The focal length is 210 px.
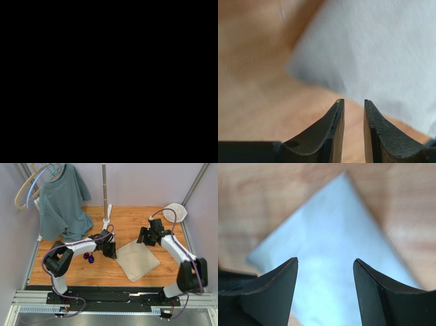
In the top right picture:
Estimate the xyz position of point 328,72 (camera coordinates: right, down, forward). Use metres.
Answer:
(0.002, -0.007, 0.165)

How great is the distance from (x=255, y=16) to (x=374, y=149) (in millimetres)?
99

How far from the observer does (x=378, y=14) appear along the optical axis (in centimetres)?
15.6

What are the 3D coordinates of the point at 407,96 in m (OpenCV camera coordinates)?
(0.089, 0.017, 0.222)

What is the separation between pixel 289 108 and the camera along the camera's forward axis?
167mm

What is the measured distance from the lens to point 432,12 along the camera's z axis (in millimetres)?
178

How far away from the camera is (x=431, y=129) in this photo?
0.887 feet

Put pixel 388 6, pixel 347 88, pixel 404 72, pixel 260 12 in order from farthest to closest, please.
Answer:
pixel 404 72, pixel 347 88, pixel 388 6, pixel 260 12

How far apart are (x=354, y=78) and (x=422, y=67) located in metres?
0.083

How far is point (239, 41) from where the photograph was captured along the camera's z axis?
0.129 m

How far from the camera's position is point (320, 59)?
15.6cm

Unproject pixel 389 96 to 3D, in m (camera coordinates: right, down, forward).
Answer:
(0.065, 0.015, 0.210)

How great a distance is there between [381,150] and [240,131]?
12.4cm

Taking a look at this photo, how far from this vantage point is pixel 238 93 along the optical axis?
0.144 m

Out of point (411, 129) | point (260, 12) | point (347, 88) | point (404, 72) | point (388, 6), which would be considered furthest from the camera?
point (411, 129)

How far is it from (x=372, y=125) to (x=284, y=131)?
101 mm

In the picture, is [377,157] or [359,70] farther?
[359,70]

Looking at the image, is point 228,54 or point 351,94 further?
point 351,94

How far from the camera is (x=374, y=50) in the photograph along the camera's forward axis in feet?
0.567

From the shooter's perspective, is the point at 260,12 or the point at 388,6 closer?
the point at 260,12

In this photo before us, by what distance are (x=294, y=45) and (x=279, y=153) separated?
11.5cm

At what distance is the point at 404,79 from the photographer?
20.6 cm

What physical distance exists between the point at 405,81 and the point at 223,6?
168 mm
